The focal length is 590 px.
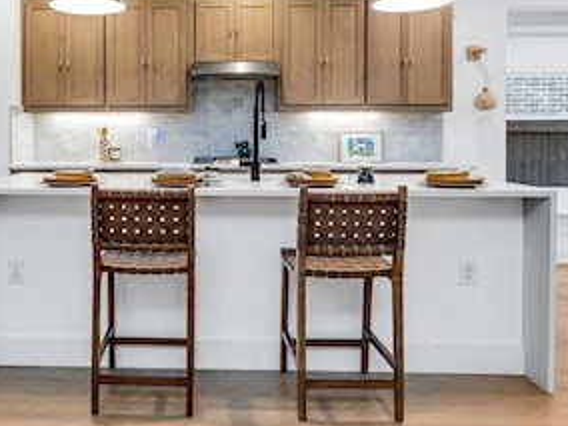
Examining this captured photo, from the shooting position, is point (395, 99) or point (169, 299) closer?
point (169, 299)

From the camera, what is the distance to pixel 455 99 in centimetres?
557

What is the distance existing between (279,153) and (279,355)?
274cm

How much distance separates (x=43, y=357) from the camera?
2.86 meters

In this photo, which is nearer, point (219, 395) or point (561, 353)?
point (219, 395)

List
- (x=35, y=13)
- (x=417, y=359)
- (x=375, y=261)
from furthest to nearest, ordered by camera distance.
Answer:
(x=35, y=13) → (x=417, y=359) → (x=375, y=261)

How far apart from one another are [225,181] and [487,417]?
5.08 feet

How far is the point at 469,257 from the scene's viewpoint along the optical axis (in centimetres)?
305

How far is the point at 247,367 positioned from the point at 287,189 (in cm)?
90

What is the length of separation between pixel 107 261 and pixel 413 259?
1.47 meters

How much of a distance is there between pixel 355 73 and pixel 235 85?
105 cm

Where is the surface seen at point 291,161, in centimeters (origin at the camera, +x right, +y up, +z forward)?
(3, 49, 546)

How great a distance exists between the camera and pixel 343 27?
508 cm

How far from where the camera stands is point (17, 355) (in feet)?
9.33

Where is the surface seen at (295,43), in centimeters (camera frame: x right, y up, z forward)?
(8, 146, 504)

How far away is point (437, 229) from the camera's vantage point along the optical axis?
301 centimetres

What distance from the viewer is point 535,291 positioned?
3008 mm

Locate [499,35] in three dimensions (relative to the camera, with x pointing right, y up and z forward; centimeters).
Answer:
(187, 161, 556)

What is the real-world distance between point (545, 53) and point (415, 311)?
13.2ft

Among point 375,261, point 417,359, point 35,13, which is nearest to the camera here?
point 375,261

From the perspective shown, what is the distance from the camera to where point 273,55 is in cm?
503

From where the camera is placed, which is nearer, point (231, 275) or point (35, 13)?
point (231, 275)

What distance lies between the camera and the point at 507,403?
111 inches
